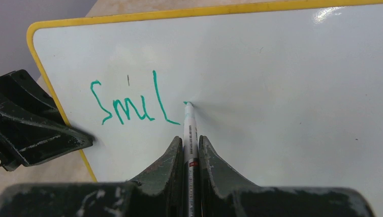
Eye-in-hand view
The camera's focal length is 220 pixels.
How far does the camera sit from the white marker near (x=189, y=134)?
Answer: It's 0.14 m away.
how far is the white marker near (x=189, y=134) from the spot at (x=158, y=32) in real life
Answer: Straight line: 0.09 m.
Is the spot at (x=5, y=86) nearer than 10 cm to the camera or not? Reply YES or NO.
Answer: NO
